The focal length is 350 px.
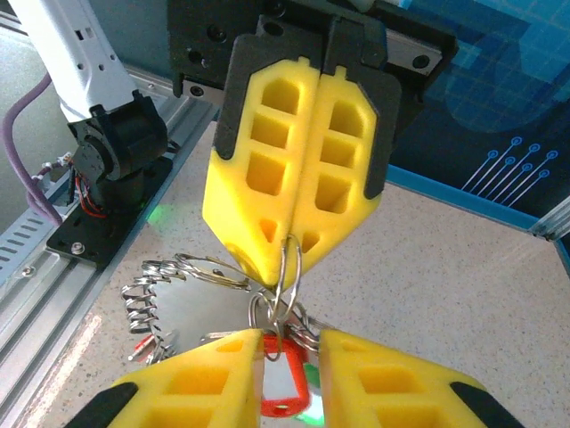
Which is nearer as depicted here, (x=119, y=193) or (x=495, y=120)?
(x=119, y=193)

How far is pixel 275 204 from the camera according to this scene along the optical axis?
0.093 metres

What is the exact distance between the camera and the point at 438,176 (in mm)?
715

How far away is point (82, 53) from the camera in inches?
12.15

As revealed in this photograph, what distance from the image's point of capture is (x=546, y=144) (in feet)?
2.047

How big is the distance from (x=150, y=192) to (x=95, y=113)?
16.3 cm

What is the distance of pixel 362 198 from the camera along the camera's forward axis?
0.328 feet

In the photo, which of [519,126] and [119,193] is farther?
[519,126]

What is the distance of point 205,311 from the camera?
115mm

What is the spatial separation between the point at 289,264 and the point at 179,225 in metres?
0.395

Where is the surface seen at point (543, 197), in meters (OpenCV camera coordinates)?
(0.525, -0.041, 0.703)

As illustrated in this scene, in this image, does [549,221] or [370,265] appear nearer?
[370,265]

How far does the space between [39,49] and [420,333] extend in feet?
1.714

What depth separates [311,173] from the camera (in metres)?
0.097

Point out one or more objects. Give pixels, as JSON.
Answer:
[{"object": "red tag", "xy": [286, 382]}, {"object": "short silver chain", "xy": [145, 306]}]

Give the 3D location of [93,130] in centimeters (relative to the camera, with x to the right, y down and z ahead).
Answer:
(-18.7, -8.4, 33.5)

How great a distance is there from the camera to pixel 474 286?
542 mm

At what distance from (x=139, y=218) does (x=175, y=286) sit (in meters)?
0.371
